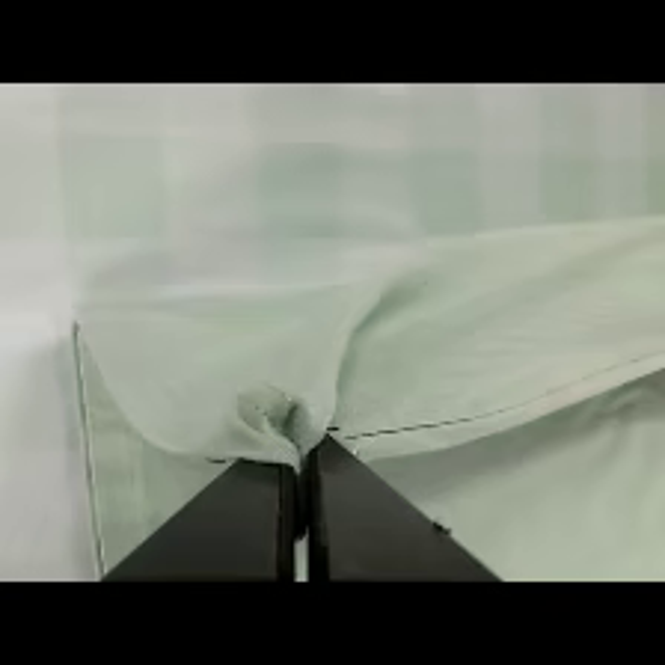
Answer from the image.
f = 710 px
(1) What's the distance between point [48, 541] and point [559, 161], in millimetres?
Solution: 305 mm
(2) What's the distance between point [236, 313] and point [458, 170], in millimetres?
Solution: 135 mm
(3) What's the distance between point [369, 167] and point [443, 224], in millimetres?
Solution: 47 mm
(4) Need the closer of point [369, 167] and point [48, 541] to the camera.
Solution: point [48, 541]
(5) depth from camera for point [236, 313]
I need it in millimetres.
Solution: 300 mm
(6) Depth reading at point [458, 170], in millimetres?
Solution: 348 mm
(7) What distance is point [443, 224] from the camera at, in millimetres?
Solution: 345 mm
